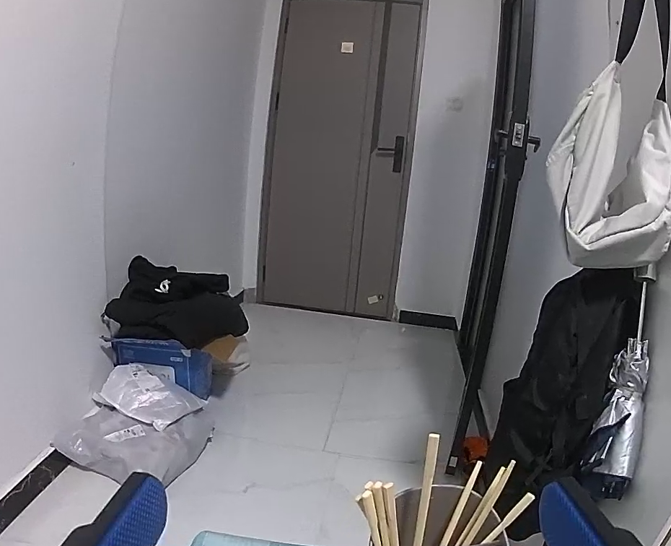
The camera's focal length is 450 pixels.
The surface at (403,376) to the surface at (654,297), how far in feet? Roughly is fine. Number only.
5

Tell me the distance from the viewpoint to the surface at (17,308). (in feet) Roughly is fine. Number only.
3

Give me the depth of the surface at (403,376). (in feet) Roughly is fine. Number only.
6

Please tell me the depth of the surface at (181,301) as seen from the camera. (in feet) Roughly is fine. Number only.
4

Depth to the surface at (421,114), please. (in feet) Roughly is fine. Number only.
8

